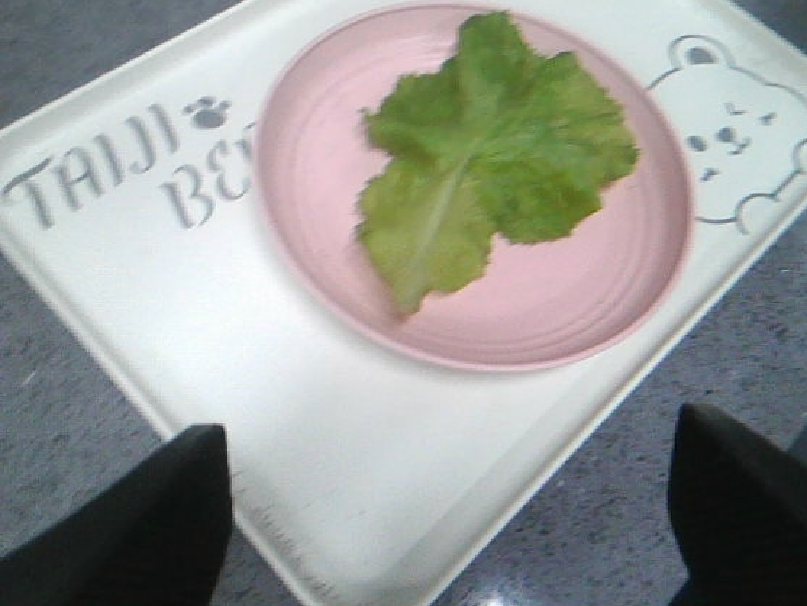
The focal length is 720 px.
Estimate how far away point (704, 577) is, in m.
0.111
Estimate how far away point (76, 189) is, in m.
0.320
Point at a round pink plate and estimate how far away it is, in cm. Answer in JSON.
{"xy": [558, 300], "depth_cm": 32.4}
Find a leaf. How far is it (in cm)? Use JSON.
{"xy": [507, 141], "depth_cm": 32.7}
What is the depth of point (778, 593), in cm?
8.9
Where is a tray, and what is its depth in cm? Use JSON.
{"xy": [381, 463], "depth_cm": 28.2}
